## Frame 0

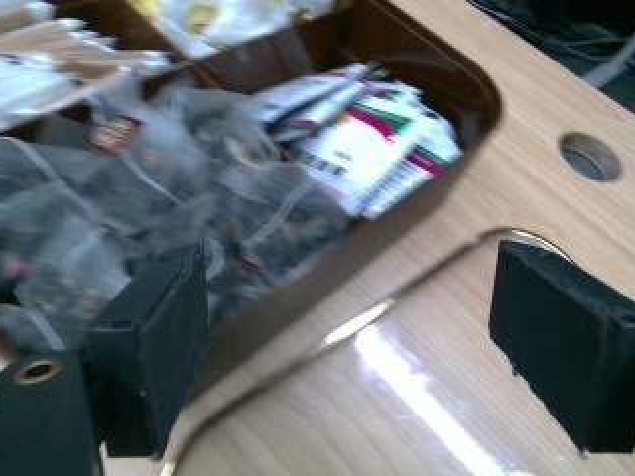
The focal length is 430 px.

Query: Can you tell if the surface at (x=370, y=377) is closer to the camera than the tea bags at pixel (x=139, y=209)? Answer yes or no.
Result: No.
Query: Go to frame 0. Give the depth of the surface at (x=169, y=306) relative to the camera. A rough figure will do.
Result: Approx. 0.07 m.
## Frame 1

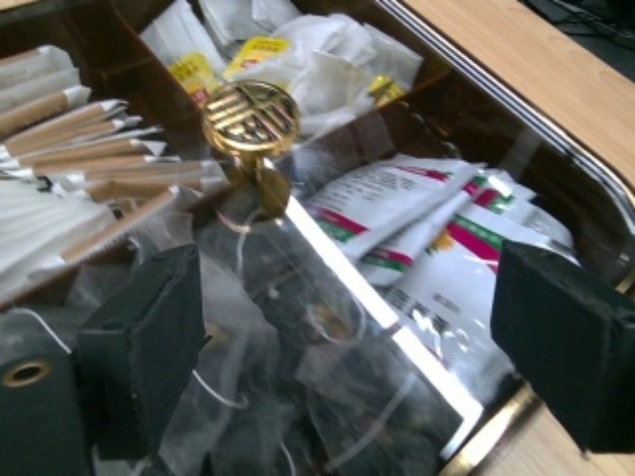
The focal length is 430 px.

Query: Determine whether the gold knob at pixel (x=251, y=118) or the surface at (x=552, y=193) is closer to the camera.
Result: The gold knob at pixel (x=251, y=118).
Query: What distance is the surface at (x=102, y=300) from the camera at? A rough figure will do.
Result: Approx. 0.14 m.
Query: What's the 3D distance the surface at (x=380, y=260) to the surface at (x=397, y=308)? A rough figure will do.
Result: Approx. 0.02 m.
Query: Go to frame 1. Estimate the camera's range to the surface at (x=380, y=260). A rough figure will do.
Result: Approx. 0.17 m.
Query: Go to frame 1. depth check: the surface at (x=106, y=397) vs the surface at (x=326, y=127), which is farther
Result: The surface at (x=326, y=127).
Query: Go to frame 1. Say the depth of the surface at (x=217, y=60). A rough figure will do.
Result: Approx. 0.22 m.
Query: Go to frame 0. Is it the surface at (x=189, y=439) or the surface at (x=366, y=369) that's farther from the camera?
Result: The surface at (x=366, y=369).
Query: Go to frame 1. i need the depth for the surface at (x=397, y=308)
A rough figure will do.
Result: Approx. 0.17 m.
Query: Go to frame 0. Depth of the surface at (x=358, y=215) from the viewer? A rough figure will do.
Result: Approx. 0.19 m.
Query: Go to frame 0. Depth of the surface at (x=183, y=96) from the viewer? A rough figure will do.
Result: Approx. 0.19 m.
